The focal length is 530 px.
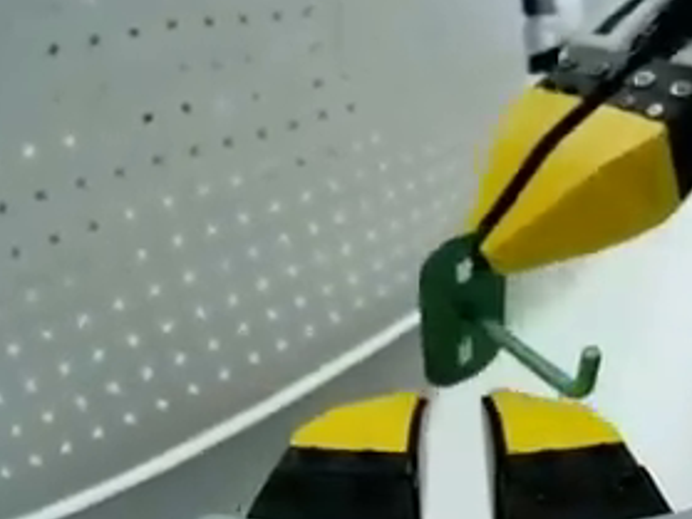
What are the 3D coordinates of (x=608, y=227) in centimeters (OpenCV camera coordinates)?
(5.8, -0.6, 10.7)

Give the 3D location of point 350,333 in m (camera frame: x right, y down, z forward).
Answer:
(0.003, 0.062, 0.436)

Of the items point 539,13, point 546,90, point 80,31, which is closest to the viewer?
point 546,90

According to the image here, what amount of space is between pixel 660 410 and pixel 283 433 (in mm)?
260

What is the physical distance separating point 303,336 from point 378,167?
145mm

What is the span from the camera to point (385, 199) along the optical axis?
0.427m

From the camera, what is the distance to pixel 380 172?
1.371 feet

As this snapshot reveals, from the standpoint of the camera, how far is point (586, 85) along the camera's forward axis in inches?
4.63

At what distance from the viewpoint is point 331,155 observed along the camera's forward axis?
384 millimetres

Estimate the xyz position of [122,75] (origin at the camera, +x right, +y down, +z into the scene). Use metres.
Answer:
(-0.136, -0.099, 0.280)

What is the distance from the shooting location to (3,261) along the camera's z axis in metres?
0.262

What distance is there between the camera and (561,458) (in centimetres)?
7.4

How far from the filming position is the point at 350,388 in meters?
0.411

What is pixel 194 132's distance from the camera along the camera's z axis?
1.043ft

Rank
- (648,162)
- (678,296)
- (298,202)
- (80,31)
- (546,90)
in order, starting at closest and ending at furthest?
(648,162) → (546,90) → (80,31) → (298,202) → (678,296)

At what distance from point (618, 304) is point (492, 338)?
0.364 meters

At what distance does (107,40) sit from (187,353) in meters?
0.204

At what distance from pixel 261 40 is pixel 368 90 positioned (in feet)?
0.326

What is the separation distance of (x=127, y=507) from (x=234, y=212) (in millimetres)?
224

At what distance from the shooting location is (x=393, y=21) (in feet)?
1.275

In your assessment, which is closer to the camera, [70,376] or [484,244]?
[484,244]

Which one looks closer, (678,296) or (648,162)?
(648,162)

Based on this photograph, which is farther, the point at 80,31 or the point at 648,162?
the point at 80,31
